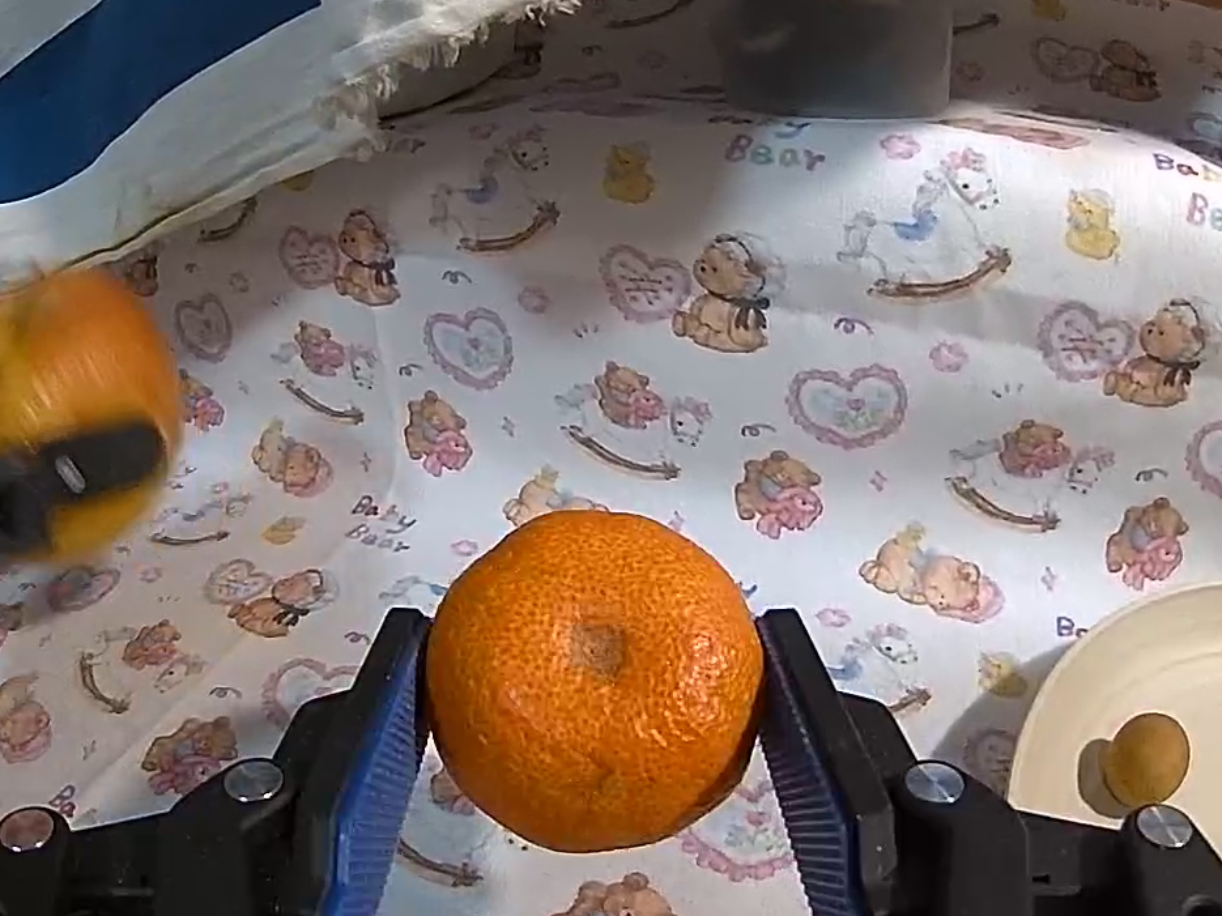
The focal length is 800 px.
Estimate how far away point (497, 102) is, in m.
0.293
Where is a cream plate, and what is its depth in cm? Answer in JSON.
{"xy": [1180, 635], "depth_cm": 18.3}
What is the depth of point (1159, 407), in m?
0.195
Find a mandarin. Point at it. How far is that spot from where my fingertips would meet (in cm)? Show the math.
Where the fingertips would meet: pixel (600, 640), depth ≈ 12.9 cm
Mandarin: pixel (594, 682), depth ≈ 9.7 cm
Forward = object depth − fingertip depth = 9.7 − 12.9 = -3.2 cm
Right of the fingertips ≈ -0.1 cm
Down from the fingertips ≈ -0.3 cm
Distance = √(forward² + right² + down²) = √((-3.2)² + (-0.1)² + (-0.3)²) = 3.2 cm
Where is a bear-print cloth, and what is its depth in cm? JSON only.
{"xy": [855, 374], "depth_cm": 22.7}
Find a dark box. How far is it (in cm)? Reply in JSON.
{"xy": [837, 20], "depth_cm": 20.9}
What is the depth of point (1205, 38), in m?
0.231
